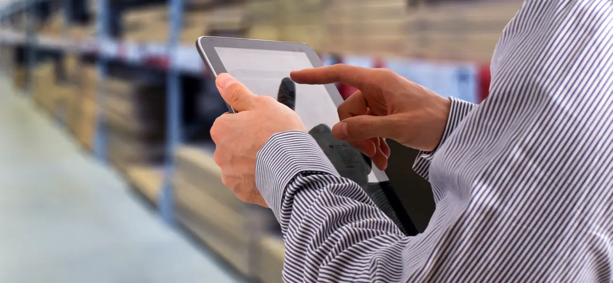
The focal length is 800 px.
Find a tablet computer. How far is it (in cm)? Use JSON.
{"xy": [306, 103], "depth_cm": 79.5}
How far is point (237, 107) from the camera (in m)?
0.723
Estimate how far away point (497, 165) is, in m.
0.544
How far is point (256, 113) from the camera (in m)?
0.699
